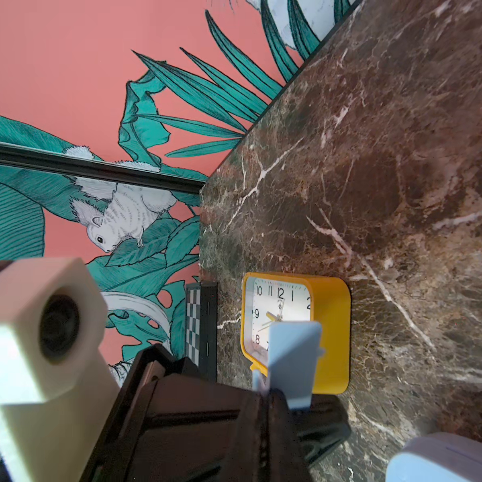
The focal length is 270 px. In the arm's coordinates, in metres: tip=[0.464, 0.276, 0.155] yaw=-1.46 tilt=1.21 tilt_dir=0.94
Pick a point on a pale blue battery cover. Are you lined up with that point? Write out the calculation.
Pale blue battery cover: at (292, 360)
Where the gripper would land if lowered vertically: (262, 402)
Offset right in the image: about 0.010 m
Offset up in the image: about 0.014 m
Image right, in the arm's axes = (cos(yaw), sin(yaw)) = (cos(-1.46), sin(-1.46)) = (0.111, -0.994)
Image up, in the arm's axes = (-sin(yaw), cos(yaw)) = (0.994, 0.111)
Move = offset right * image right + offset up * image up = 0.010 * (0.111, -0.994) + 0.014 * (0.994, 0.111) = (0.015, -0.008) m
Target = tip + move = (0.464, 0.276) + (0.015, -0.008) = (0.479, 0.268) m
Distance to move = sqrt(0.015^2 + (-0.008)^2) = 0.017 m
Lined up (within 0.02 m)? 0.017 < 0.02, so yes
